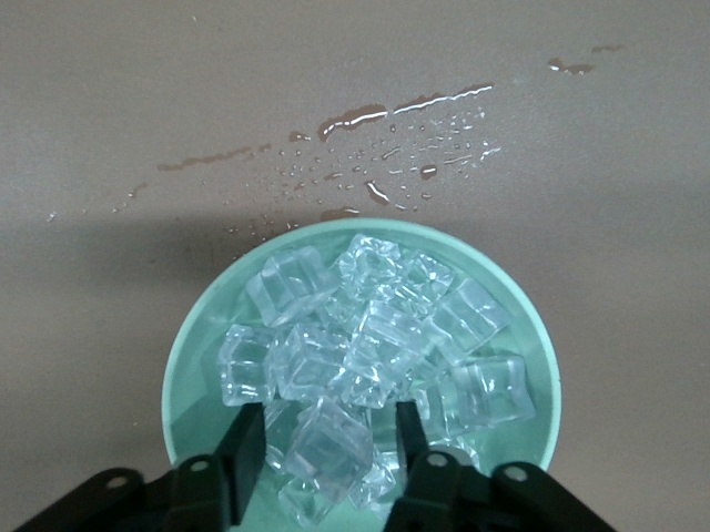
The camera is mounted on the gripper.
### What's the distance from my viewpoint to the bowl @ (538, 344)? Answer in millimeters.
Approx. 142 millimeters

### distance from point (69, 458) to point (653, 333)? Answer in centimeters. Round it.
Approx. 28 centimeters

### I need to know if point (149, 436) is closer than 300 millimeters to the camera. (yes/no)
Yes

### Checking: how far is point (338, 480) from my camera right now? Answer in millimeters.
Approx. 150 millimeters

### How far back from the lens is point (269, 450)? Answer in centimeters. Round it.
Approx. 17 centimeters

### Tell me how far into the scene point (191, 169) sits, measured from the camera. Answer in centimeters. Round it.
Approx. 18 centimeters

